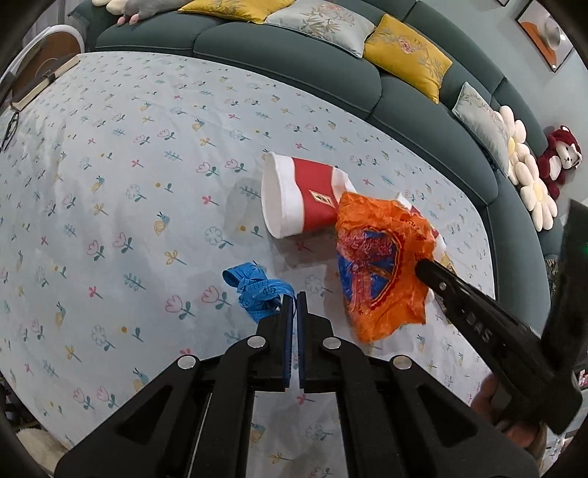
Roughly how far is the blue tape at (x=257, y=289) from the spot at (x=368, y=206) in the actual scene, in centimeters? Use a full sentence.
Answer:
The spot at (x=368, y=206) lies at a distance from the blue tape at (x=257, y=289) of about 10.7 cm.
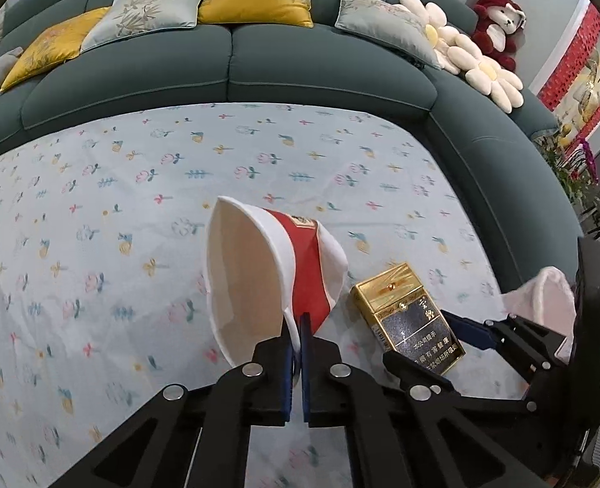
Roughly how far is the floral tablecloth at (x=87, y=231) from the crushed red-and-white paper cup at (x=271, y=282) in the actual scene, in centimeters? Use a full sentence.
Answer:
The crushed red-and-white paper cup at (x=271, y=282) lies at a distance from the floral tablecloth at (x=87, y=231) of about 17.3 cm.
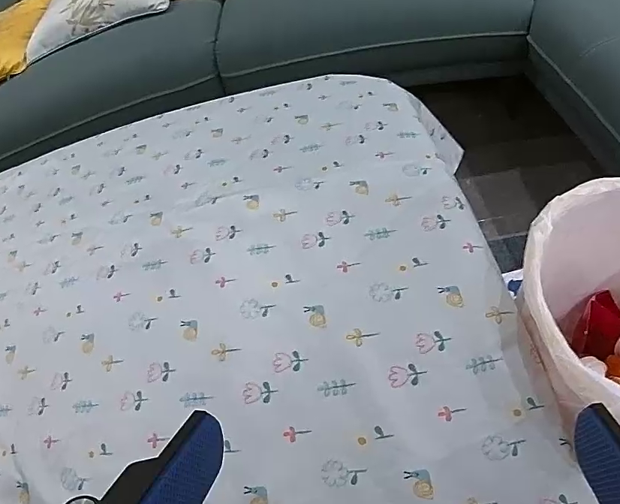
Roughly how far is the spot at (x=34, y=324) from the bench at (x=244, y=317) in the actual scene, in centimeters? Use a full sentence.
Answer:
The bench at (x=244, y=317) lies at a distance from the spot at (x=34, y=324) of about 21.1 cm.
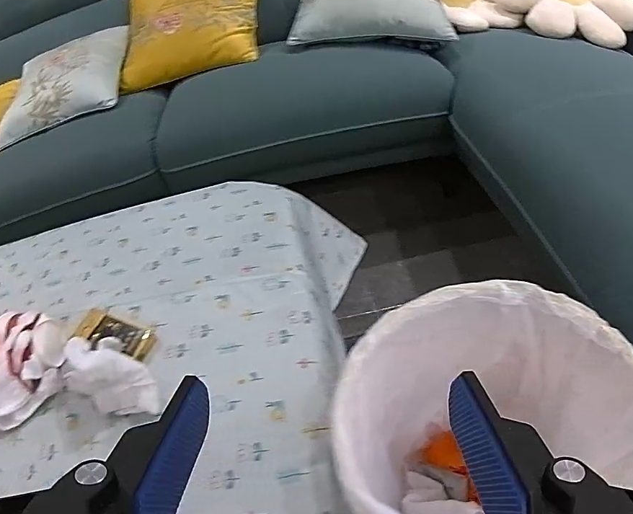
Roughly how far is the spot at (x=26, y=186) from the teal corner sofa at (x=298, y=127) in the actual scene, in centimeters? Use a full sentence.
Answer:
The teal corner sofa at (x=298, y=127) lies at a distance from the spot at (x=26, y=186) of about 66.4 cm.
